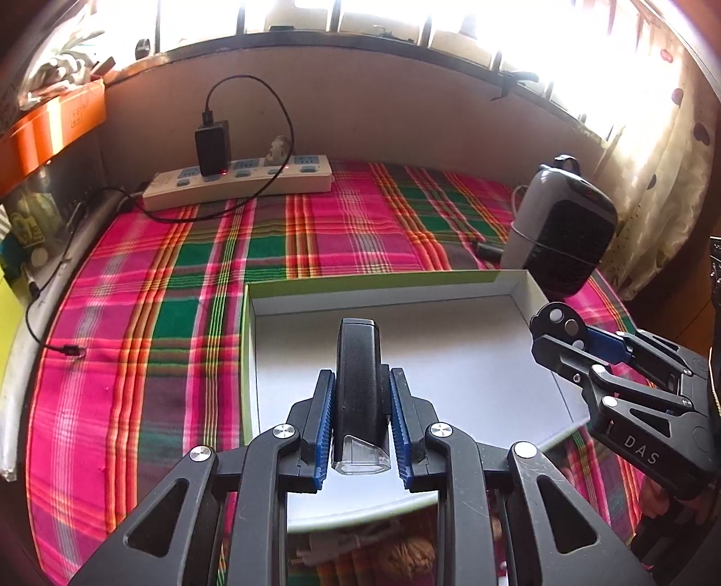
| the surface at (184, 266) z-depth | 21.9cm. |
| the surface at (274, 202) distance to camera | 29.8cm. |
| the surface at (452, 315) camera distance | 22.0cm. |
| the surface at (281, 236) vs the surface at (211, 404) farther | The surface at (281, 236). |
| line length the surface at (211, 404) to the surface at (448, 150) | 50.1cm. |
